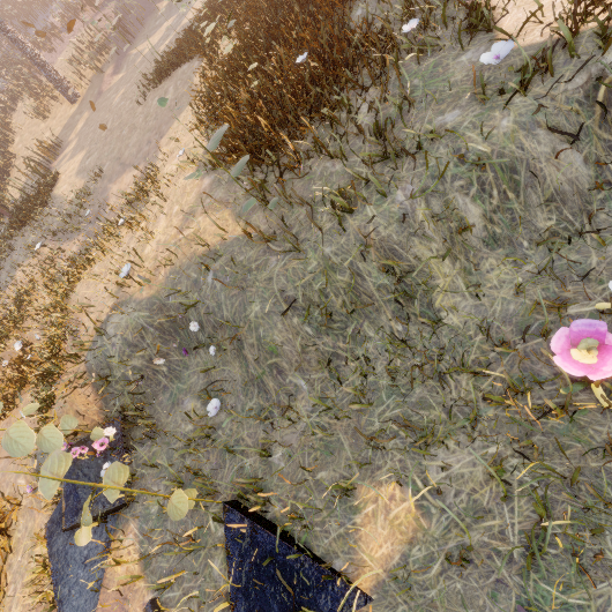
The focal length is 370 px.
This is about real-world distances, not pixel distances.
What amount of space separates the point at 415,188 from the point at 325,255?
1038mm

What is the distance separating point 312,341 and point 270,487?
1.62 m

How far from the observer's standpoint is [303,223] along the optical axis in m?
4.06

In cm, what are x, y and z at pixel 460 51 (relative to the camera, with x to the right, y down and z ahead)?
(165, -271, 388)

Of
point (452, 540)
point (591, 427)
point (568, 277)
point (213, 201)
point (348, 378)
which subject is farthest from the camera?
point (213, 201)

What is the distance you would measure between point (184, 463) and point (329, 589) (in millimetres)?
2552

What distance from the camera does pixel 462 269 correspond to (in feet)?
11.5

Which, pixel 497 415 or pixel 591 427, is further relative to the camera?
pixel 497 415

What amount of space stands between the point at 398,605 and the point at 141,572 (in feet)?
10.6

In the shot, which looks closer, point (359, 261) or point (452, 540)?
point (452, 540)

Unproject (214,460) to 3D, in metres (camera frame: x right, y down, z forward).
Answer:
(-1.13, 1.91, 4.63)

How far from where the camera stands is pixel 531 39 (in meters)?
3.33

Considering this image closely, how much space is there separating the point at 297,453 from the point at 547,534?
2.35 m

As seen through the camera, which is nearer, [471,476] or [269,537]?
[471,476]

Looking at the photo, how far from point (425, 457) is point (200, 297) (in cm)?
317

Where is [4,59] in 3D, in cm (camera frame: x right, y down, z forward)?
(-2686, -2199, 3405)

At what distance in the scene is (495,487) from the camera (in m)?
2.79

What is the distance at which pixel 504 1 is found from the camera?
3.70 meters

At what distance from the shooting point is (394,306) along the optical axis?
12.3 ft

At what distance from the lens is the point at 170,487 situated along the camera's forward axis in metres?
4.84

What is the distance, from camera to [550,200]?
3.22 metres

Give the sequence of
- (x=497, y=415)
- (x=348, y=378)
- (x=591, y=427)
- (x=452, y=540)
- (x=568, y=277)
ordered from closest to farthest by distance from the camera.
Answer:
(x=591, y=427)
(x=452, y=540)
(x=497, y=415)
(x=568, y=277)
(x=348, y=378)

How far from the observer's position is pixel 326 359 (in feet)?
13.3
